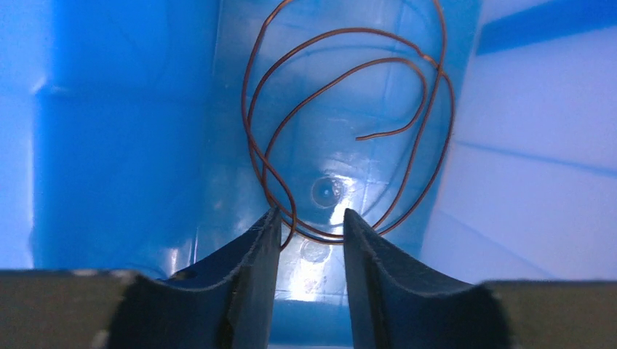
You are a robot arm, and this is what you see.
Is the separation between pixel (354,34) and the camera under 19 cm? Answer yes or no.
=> yes
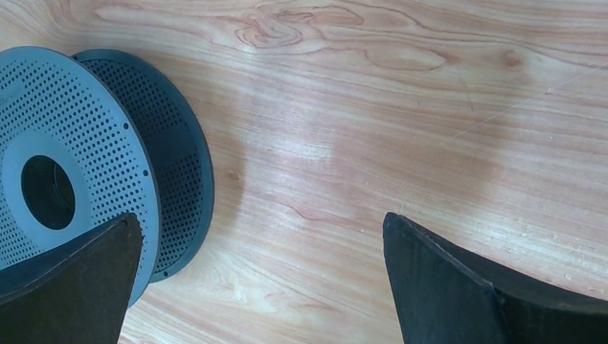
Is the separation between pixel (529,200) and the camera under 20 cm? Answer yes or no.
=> no
